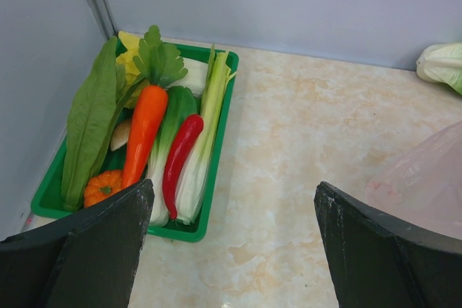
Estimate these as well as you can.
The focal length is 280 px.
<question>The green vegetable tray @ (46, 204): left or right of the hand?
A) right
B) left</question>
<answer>B</answer>
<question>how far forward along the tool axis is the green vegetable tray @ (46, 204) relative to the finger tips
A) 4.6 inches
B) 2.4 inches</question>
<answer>A</answer>
